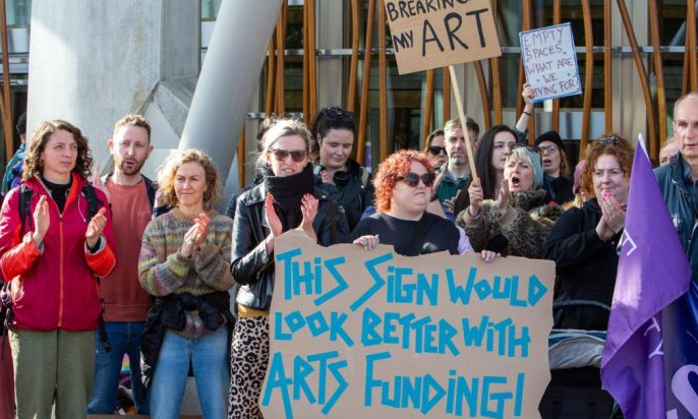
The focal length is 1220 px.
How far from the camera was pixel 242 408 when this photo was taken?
5.63 meters

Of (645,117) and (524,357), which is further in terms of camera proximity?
(645,117)

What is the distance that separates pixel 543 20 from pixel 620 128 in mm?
1430

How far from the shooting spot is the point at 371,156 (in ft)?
44.5

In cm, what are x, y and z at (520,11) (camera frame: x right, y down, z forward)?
(187, -216, 1326)

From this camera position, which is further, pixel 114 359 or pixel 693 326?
pixel 114 359

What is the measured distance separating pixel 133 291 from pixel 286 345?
137 centimetres

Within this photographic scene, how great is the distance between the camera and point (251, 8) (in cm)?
752

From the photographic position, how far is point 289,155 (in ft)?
18.4

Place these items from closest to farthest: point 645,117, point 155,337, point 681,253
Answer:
point 681,253 < point 155,337 < point 645,117

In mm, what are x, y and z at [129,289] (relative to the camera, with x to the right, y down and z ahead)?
(-1131, 412, 6304)

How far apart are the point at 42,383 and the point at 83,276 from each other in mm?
549

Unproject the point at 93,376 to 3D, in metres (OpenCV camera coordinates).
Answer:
(-1.27, 0.83, 6.05)

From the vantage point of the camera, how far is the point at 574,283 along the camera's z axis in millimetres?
5592

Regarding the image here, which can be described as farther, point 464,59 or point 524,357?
point 464,59

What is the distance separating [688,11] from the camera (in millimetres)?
12546

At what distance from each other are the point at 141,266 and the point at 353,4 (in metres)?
7.83

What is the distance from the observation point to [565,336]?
5238 mm

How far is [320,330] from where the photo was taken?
5.24 m

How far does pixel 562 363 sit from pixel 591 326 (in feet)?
1.30

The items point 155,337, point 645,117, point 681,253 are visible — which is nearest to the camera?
point 681,253

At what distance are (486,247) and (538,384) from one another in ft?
3.62

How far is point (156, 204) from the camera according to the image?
614cm
